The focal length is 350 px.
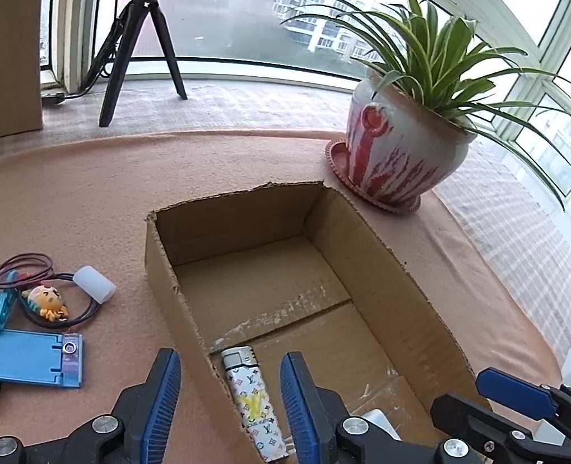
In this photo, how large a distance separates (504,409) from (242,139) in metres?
0.456

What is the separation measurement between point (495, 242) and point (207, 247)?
513 millimetres

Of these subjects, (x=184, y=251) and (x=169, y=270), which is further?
(x=184, y=251)

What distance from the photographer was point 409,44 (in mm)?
274

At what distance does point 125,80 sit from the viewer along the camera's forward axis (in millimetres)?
471

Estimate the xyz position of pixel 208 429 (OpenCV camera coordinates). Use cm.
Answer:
(-4.6, 12.6, 19.1)

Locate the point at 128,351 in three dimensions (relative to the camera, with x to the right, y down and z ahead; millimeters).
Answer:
(-105, 81, 206)

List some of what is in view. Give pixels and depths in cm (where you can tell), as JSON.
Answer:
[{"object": "adapter", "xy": [380, 421]}, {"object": "blue phone stand", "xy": [29, 355], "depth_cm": 16.7}, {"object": "small toy", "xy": [47, 300], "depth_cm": 18.7}, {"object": "ring light tripod", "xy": [127, 46]}, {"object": "open cardboard box", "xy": [385, 272], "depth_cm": 27.9}, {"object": "patterned lighter", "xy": [251, 404], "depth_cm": 19.8}]

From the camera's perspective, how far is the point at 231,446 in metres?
0.175

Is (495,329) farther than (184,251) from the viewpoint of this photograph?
Yes

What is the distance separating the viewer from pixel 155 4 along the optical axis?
1.123 feet

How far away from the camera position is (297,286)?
29.1cm

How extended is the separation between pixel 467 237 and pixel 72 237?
518 mm

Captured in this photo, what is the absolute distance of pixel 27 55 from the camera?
269 mm

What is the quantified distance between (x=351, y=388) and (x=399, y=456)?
0.644 feet

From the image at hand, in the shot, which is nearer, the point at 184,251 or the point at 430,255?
the point at 184,251

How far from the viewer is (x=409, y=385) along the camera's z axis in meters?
0.260

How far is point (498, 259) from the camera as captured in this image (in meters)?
0.497
